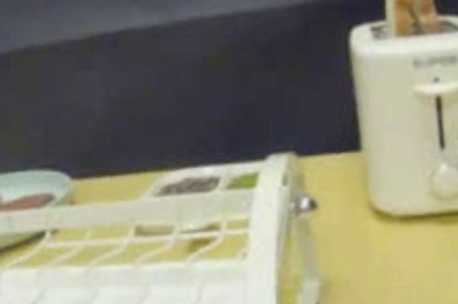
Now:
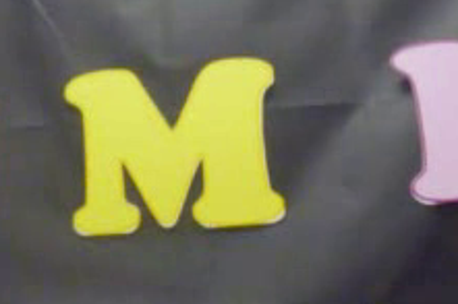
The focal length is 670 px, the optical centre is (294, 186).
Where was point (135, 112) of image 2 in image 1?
out of view
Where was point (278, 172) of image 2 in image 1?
out of view
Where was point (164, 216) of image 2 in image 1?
out of view
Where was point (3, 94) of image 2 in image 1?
out of view
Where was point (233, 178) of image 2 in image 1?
out of view
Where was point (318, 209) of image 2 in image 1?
out of view
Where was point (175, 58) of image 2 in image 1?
out of view
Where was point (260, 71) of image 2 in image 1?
out of view
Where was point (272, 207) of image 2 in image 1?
out of view
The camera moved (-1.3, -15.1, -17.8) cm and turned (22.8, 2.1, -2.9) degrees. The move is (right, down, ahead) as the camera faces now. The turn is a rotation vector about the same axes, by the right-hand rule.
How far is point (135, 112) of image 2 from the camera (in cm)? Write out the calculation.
In image 1: out of view, so can't triangulate
Depth ≈ 108.5 cm
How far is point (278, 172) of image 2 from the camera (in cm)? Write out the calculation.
In image 1: out of view, so can't triangulate
Depth ≈ 107.5 cm
